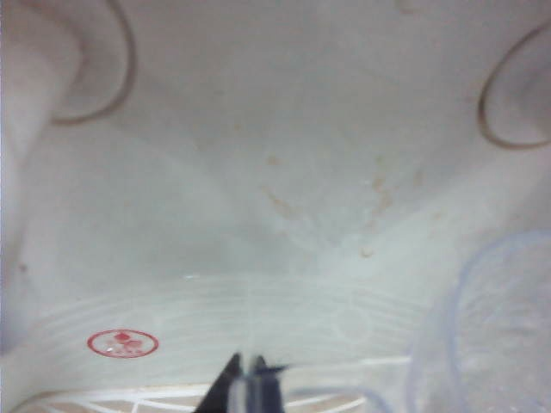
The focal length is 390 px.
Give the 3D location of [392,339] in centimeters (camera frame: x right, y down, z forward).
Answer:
(4.8, 5.8, 17.2)

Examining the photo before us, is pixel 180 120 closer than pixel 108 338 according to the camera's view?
Yes

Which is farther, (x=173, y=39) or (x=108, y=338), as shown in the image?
(x=108, y=338)

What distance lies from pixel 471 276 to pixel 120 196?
0.386 ft

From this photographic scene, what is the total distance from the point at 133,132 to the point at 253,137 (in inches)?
0.99

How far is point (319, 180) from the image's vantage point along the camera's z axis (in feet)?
0.321

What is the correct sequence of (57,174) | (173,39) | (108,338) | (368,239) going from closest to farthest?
(173,39), (57,174), (368,239), (108,338)

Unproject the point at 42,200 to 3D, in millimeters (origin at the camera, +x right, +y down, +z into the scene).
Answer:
(-58, -2, 95)

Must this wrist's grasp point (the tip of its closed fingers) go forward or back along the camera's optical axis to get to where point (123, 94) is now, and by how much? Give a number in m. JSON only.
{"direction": "back", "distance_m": 0.020}

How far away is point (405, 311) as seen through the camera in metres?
0.155

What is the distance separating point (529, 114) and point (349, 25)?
0.160 feet

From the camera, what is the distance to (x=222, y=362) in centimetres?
17.6

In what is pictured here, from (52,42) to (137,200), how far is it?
41 millimetres

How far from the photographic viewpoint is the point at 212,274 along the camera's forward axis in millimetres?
124

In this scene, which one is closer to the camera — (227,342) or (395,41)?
(395,41)

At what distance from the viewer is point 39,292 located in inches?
4.88

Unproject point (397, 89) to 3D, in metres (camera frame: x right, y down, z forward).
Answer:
(0.024, -0.024, 0.081)

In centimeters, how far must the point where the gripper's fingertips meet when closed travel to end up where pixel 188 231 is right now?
3.8

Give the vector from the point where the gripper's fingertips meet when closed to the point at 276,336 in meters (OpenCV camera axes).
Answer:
(0.007, 0.015, 0.066)

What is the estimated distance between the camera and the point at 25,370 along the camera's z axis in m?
0.166

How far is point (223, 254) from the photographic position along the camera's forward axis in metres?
0.117

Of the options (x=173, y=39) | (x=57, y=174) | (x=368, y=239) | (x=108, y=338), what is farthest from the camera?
(x=108, y=338)

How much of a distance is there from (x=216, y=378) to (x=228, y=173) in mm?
131

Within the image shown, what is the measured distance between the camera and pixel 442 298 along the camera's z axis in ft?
0.487

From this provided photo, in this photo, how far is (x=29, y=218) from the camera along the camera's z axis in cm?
9.9

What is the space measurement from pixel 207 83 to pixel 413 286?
0.342 ft

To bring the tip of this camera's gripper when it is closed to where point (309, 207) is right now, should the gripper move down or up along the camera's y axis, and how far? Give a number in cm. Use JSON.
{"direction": "up", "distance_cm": 3.8}
